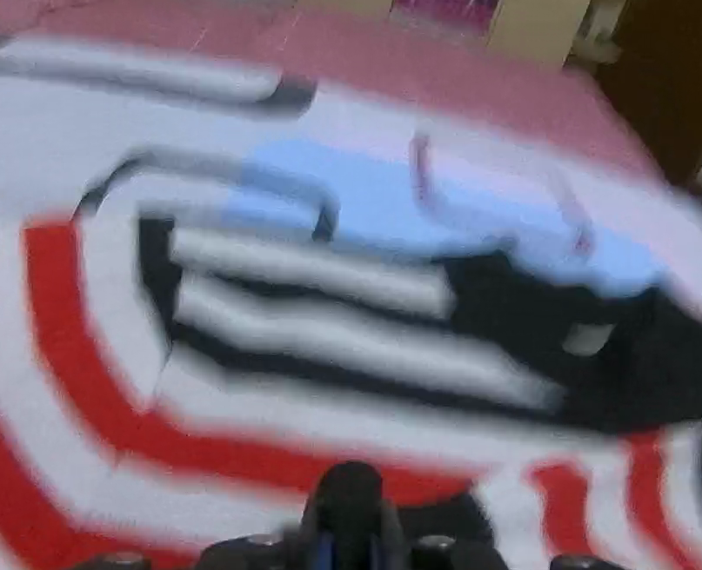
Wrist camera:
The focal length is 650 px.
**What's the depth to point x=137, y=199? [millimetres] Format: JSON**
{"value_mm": 272}

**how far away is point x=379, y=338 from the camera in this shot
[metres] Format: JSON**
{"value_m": 0.235}

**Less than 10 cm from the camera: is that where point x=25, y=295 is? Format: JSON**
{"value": false}

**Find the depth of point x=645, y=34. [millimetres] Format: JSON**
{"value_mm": 2769}

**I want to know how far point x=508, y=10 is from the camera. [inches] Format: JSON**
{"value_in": 92.6}

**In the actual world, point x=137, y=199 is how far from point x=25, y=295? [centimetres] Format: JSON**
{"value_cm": 8.5}

